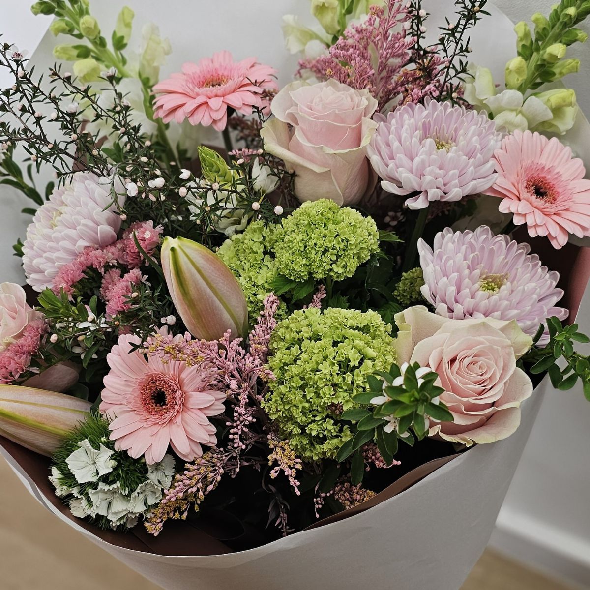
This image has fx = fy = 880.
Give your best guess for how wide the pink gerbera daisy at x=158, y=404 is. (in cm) 8.2 centimetres
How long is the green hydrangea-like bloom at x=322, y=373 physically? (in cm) 8.9 centimetres
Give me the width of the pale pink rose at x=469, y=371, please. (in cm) 9.2 centimetres
